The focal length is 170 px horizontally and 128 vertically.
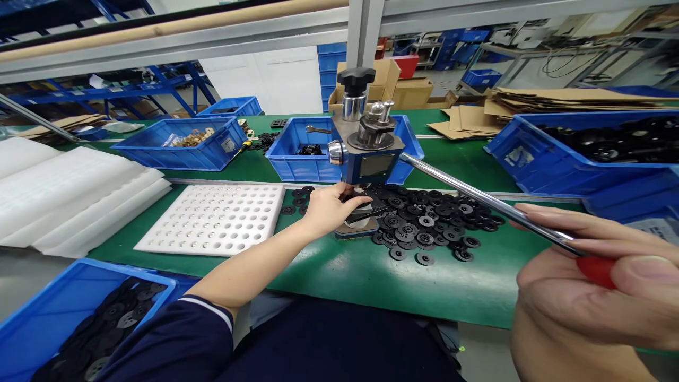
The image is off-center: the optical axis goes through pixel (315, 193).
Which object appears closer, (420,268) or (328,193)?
(328,193)

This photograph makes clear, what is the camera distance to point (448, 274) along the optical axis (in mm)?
393

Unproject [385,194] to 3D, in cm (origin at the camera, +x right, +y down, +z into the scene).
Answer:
(22.7, 0.5, 53.9)

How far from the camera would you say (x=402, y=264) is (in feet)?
1.357

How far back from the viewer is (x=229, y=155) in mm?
854

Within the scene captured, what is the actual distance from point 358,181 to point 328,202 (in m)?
0.064

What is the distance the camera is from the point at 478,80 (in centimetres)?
339.0

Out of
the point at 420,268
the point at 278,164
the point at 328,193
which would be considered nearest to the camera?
the point at 328,193

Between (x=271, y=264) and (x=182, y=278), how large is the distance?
0.382 m

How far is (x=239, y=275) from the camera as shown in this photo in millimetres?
247

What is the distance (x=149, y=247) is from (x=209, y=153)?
1.660 feet

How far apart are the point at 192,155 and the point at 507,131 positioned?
50.32 inches

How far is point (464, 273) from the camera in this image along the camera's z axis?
393 mm

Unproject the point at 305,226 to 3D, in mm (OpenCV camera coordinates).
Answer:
(-15, 71, 262)

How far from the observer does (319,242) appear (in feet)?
1.551

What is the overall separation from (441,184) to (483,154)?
36.6 centimetres

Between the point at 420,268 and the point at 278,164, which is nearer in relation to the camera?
the point at 420,268

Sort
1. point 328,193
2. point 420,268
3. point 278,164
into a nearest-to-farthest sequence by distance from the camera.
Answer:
point 328,193 < point 420,268 < point 278,164

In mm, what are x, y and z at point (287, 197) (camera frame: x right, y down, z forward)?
(-103, 24, 614)

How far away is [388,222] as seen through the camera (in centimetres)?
47.4

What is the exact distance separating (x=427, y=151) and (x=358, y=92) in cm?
71.0

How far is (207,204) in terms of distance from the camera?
59.3cm
